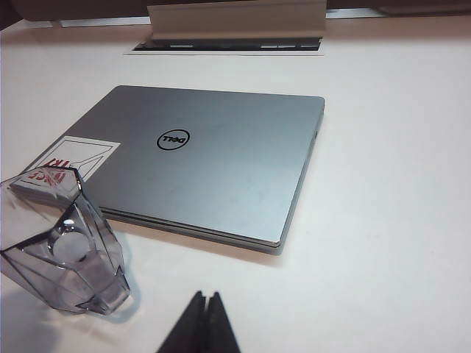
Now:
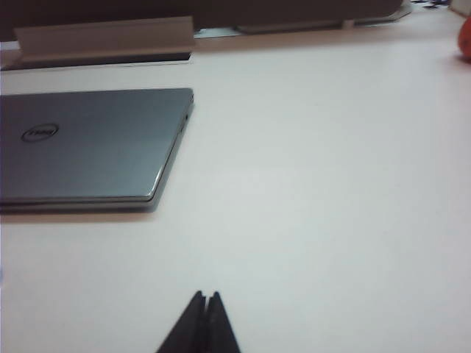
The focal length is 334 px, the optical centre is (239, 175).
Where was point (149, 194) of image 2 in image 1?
[278, 240]
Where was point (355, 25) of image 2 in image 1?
out of view
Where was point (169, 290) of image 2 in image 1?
out of view
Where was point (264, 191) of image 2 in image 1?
[408, 256]
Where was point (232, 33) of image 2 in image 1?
[370, 14]
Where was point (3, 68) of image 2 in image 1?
[136, 47]
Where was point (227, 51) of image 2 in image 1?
[364, 39]
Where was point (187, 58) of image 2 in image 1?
[316, 47]
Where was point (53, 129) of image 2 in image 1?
[185, 137]
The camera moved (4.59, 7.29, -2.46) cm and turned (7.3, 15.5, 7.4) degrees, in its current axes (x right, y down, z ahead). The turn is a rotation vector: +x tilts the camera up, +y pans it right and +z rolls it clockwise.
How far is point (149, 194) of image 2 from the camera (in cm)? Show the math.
Same point in image 1: (278, 240)
Lens distortion: small
With the camera's turn undone = (278, 240) rotated by (-7.3, -15.5, -7.4) degrees = (198, 286)
Disparity in y = 286 - 194 = 92 px
Pixels from centre = 286 - 175 = 111 px
Depth = (focal length * move down - pixels from centre * move ahead) / disparity = (334 * 7.29 - 111 * (-2.46)) / 92 = (2434.86 - (-273.06)) / 92 = 2707.92 / 92 = 29.4 cm
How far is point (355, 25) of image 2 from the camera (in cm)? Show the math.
Same point in image 1: out of view, so can't triangulate
Depth: about 71.9 cm
